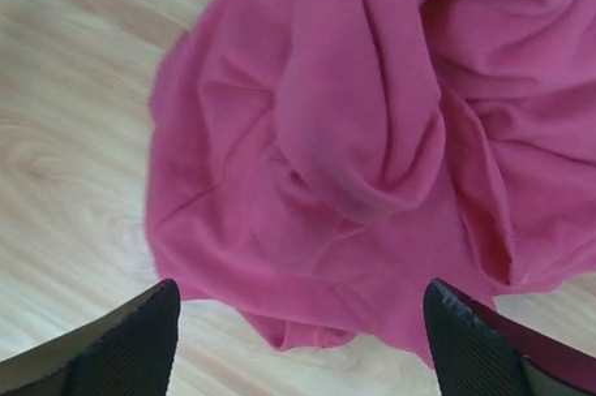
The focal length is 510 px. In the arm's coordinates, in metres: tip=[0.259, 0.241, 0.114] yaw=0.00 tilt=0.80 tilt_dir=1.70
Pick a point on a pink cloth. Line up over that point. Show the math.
Pink cloth: at (470, 102)
Spot straight below the gripper: (315, 279)
Offset right in the picture ≈ 0.054 m
Offset up in the picture ≈ 0.062 m
Picture right, in the arm's axes = (cos(yaw), sin(yaw)) = (cos(0.00), sin(0.00)) = (1.000, 0.000)
Picture up, in the arm's axes = (-sin(yaw), cos(yaw)) = (0.000, 1.000)
Move = offset right × picture right + offset up × picture up = 0.054 × (1.000, 0.000) + 0.062 × (0.000, 1.000) = (0.054, 0.062) m
Target = tip + move = (0.259, 0.241) + (0.054, 0.062) = (0.313, 0.303) m
Distance to move = √(0.054² + 0.062²) = 0.082 m
Already lined up (within 0.02 m)? 0.082 ≥ 0.02, so no
